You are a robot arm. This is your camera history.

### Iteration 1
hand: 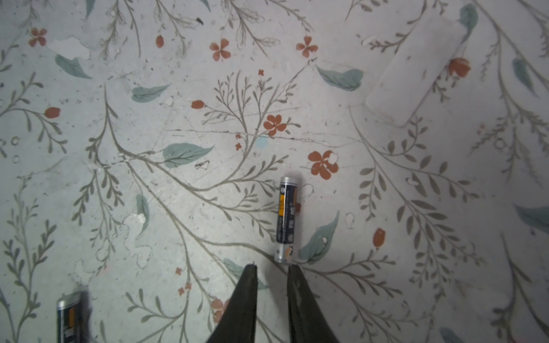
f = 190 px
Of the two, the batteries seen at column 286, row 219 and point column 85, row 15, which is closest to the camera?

the batteries seen at column 286, row 219


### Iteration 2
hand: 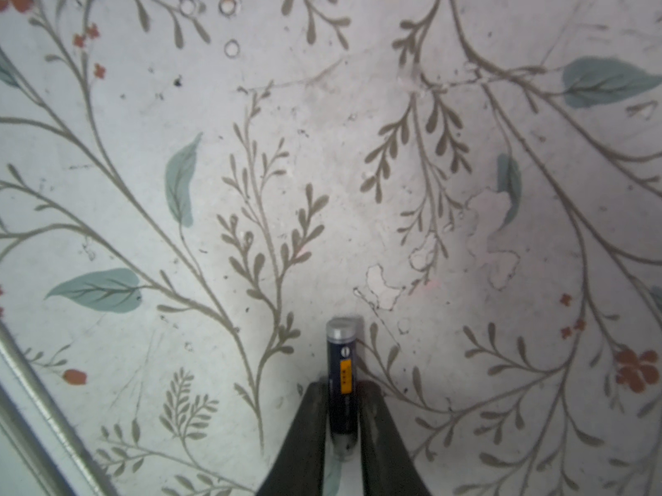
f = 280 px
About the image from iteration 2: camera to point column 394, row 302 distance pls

93 mm

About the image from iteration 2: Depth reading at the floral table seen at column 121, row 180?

95 mm

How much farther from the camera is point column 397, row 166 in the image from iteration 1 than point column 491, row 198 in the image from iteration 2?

21 mm

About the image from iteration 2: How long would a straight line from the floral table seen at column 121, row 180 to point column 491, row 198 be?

122 mm

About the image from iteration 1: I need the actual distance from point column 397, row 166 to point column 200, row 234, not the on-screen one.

119 mm

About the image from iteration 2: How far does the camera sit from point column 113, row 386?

104 mm

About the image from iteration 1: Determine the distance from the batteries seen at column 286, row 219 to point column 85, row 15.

188 mm

